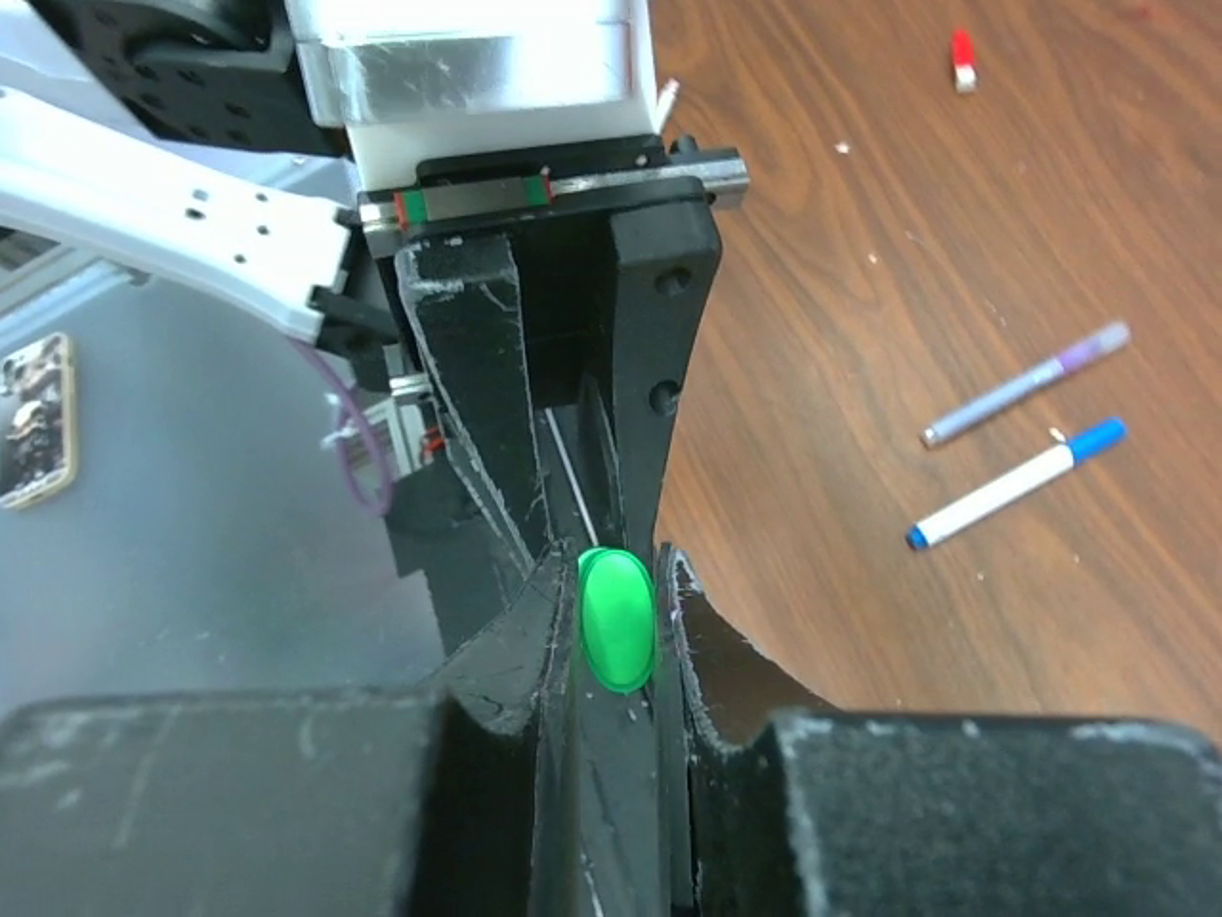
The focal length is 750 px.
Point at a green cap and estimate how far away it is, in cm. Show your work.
Position in the image: (613, 581)
Endpoints: (617, 551), (617, 692)
Span in the image = 692 − 551 = 141 px
Actual span ≈ 2.6 cm
Depth = focal length × actual span ÷ span in the image = 750 × 2.6 ÷ 141 = 13.8 cm
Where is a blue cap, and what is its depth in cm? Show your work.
Position in the image: (1100, 438)
Endpoints: (1071, 452), (1122, 426)
Span in the image = √((1122 − 1071)² + (452 − 426)²) = 57 px
Actual span ≈ 2.9 cm
Depth = focal length × actual span ÷ span in the image = 750 × 2.9 ÷ 57 = 38.2 cm
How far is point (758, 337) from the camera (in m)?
0.472
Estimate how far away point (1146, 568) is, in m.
0.373
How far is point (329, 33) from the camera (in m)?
0.094
